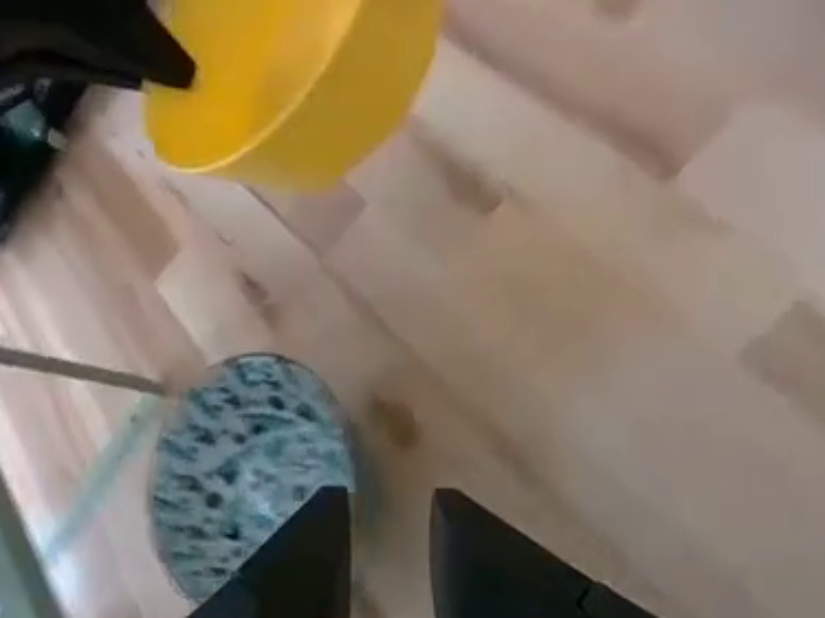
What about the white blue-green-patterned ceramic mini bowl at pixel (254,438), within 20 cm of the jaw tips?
no
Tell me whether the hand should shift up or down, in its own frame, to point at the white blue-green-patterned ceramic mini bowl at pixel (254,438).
down
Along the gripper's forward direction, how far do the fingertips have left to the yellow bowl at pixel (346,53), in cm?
13.0
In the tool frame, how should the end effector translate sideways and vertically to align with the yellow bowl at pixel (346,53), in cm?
left 0.8 and up 8.0
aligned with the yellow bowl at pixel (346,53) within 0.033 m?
no
